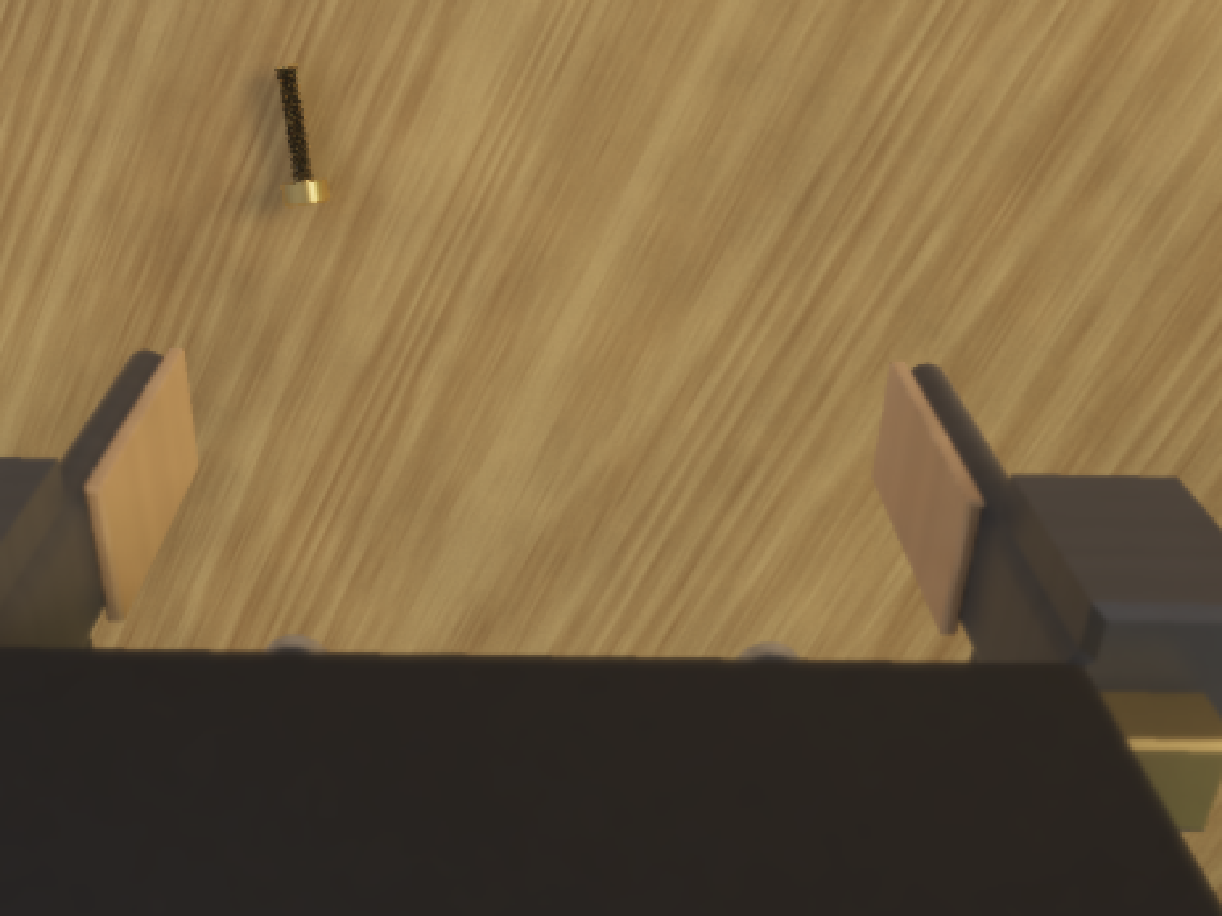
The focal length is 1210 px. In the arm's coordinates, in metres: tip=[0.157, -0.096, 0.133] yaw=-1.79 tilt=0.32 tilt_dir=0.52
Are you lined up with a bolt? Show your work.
Bolt: pixel (299, 149)
Where the gripper would land: (654, 265)
Gap right in the picture ~ -0.072 m
Gap up in the picture ~ 0.021 m
Picture right, in the arm's axes = (cos(yaw), sin(yaw)) = (cos(-1.79), sin(-1.79)) = (-0.217, -0.976)
Picture up, in the arm's axes = (-sin(yaw), cos(yaw)) = (0.976, -0.217)
Move = gap right * picture right + gap up * picture up = -0.072 * (-0.217, -0.976) + 0.021 * (0.976, -0.217) = (0.036, 0.066) m
Target = tip + move = (0.157, -0.096) + (0.036, 0.066) = (0.193, -0.030) m
Length of the move = sqrt(0.036**2 + 0.066**2) = 0.075 m
Lined up (within 0.02 m)? 0.075 >= 0.02, so no
